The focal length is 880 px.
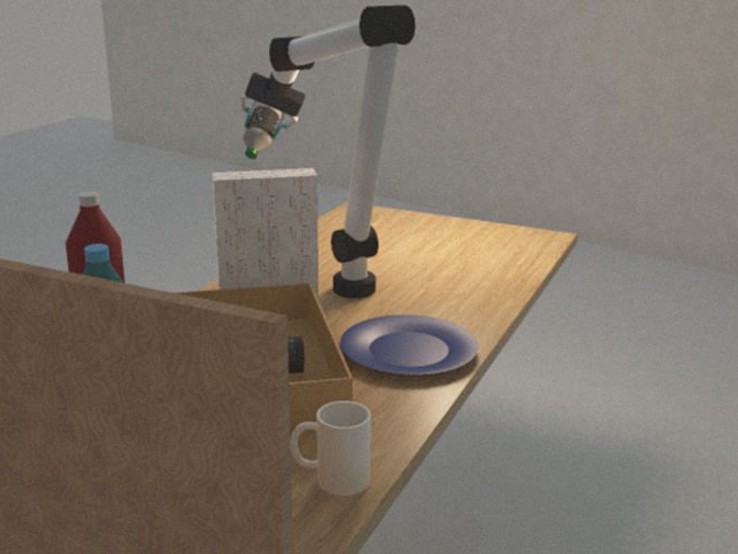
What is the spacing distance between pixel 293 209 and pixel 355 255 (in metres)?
0.202

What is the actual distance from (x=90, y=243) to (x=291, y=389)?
1.316 ft

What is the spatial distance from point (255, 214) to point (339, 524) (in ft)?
2.267

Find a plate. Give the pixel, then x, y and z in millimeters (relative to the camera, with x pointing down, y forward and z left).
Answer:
(409, 344), at (123, 1611, -73)

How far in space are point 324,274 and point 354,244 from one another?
0.191m

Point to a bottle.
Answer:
(260, 130)

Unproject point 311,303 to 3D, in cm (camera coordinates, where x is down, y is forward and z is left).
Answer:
(5.1, 167.9, 11.0)

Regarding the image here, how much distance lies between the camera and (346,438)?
3.771 feet

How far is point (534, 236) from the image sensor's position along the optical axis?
2209mm

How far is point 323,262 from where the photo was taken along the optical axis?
2022mm

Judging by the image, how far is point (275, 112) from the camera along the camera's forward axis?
7.013 ft

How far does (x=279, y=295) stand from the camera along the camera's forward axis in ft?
5.538

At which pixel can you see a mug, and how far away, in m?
(339, 447), 1.155 m

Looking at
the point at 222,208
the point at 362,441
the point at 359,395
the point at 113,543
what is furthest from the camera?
the point at 222,208

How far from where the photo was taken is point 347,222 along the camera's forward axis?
1776mm

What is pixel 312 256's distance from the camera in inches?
66.49

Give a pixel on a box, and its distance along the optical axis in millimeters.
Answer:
(266,228), 1648 millimeters

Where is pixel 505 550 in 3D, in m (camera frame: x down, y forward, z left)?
(0.675, 2.187, -0.338)

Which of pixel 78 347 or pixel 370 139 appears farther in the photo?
pixel 370 139

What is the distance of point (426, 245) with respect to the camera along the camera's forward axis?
2138 mm

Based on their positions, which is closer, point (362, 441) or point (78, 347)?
point (78, 347)
